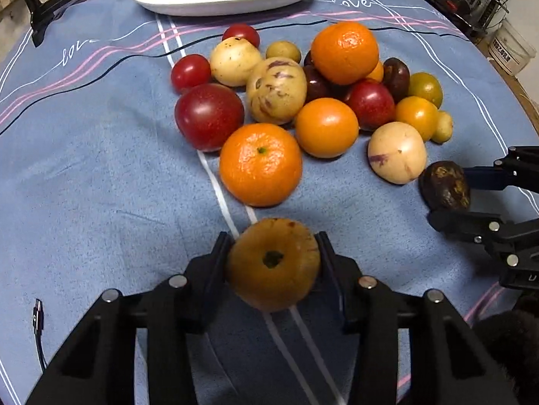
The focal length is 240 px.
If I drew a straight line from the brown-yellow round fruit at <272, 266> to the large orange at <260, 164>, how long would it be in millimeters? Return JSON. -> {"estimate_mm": 47}
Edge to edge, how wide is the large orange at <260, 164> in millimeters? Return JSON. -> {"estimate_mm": 41}
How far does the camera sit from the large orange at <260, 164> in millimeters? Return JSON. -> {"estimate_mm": 110}
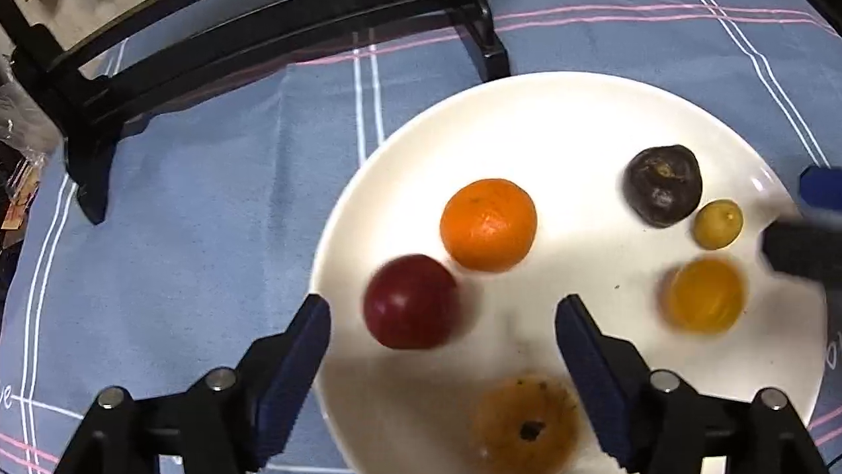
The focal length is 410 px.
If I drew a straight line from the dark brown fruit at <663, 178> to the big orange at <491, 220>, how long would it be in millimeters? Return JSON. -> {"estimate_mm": 96}
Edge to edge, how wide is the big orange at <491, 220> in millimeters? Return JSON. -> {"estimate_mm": 43}
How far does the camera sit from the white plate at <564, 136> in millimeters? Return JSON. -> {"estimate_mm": 220}
